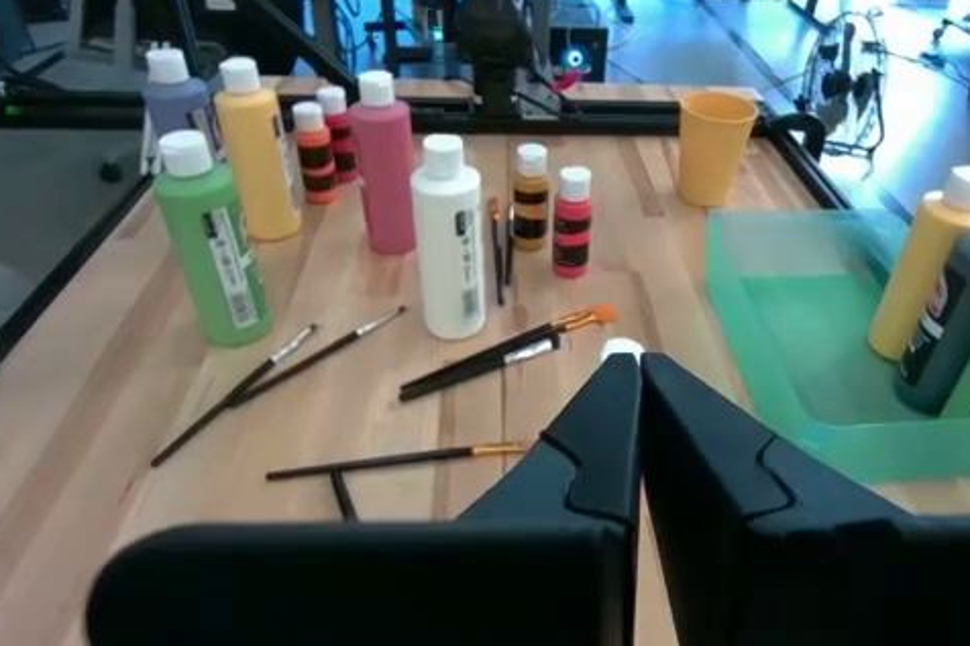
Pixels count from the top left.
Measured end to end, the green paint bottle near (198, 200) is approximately 16.6 cm.
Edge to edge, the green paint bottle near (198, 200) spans 4.7 cm.
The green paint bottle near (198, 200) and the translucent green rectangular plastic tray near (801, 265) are 49.8 cm apart.
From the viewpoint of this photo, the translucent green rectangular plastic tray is 62.0 cm away.
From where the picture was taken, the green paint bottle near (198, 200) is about 43.1 cm away.
